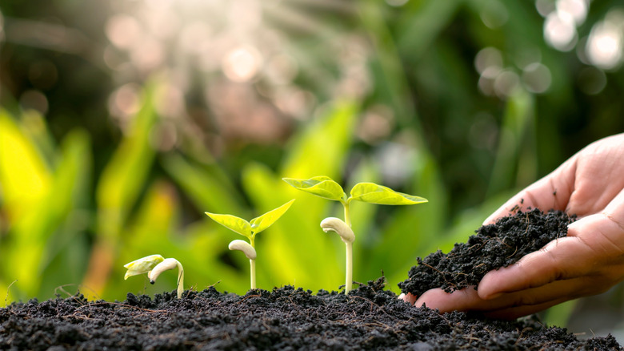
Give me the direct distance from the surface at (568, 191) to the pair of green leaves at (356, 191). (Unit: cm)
15.9cm
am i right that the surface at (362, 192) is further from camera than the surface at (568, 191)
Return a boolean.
false
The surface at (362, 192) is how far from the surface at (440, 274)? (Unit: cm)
6.4cm
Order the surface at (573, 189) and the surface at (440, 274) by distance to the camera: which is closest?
the surface at (440, 274)
